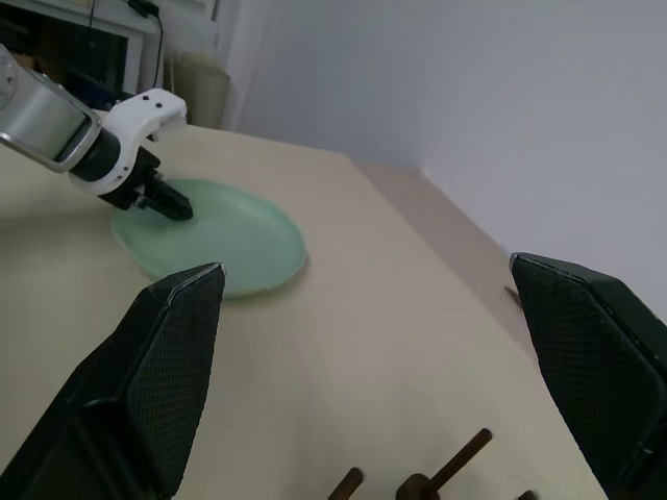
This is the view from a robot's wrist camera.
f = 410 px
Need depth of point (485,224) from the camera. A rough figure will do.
75 cm
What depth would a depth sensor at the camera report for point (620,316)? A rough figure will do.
7 cm
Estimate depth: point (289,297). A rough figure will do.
42 cm
